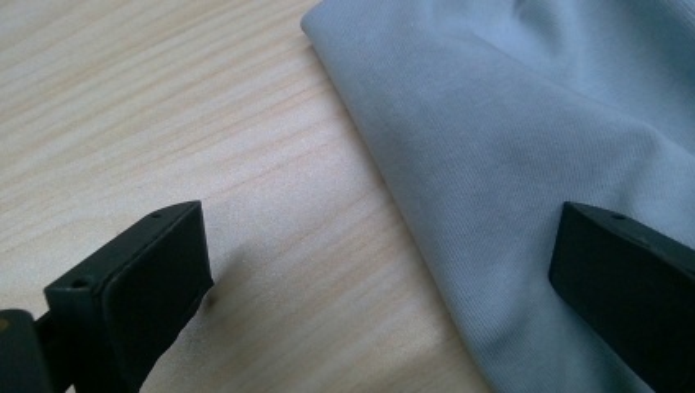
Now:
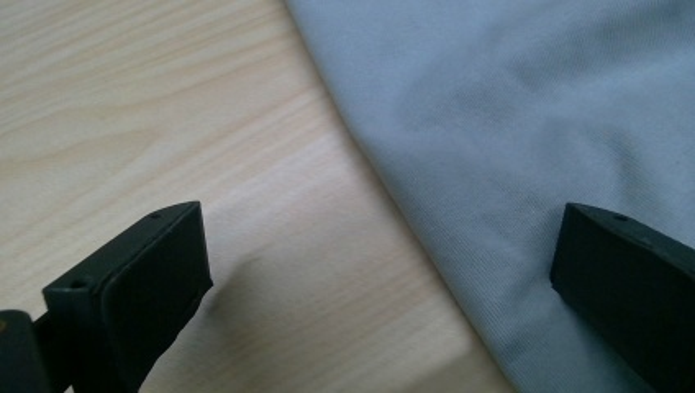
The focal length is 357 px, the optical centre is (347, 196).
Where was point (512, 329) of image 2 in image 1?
moved
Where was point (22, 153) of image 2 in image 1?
[22, 283]
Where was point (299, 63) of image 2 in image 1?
[350, 157]
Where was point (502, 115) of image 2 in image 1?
hidden
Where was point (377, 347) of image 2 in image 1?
out of view
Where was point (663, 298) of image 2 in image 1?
on the gripper
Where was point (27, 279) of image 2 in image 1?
out of view
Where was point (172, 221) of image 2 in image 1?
on the gripper
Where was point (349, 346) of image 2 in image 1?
out of view
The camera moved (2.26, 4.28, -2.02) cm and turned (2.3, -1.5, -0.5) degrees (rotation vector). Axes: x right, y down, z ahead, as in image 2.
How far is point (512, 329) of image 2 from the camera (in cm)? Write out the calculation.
Match in image 1: it moved, so can't triangulate
Estimated depth ≈ 8.4 cm
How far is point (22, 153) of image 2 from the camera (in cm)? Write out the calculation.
Match in image 1: (22, 283)
Lens distortion: small
Corrected for the turn = (22, 283) rotated by (-2.3, 1.5, 0.5) degrees = (35, 293)
Shift in y = 293 - 153 = 140 px
Pixels from centre = 293 - 196 = 97 px
Depth = (focal length * move down - pixels from centre * move ahead) / shift = (357 * 4.28 - 97 * (-2.02)) / 140 = (1527.96 - (-195.94)) / 140 = 1723.9 / 140 = 12.3 cm
